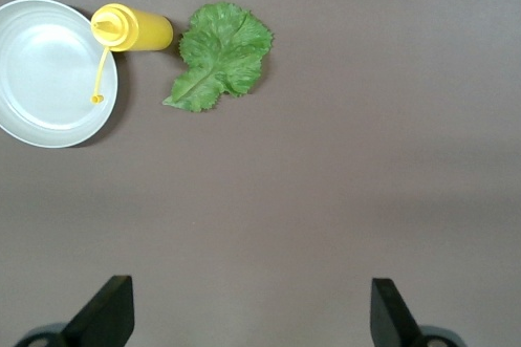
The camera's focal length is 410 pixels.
Operator: If the gripper pulled the leaf sideways toward itself, which way would the leaf slide, right or left, from the camera's view?
Robot: Right
Operator: If the yellow squeeze bottle @ <123, 27> were slid straight toward the leaf, would it move right or left across the image?
Robot: Right
Operator: To approach the yellow squeeze bottle @ <123, 27> from its side facing away from the gripper, should you come in from the right or left, in the camera's view?
Robot: Left
